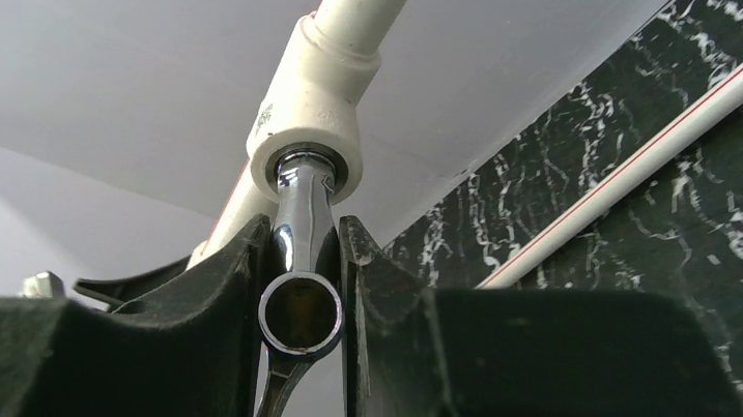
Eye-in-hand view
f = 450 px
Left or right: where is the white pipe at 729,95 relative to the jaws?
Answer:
right
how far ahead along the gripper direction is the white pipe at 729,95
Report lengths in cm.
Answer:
21cm
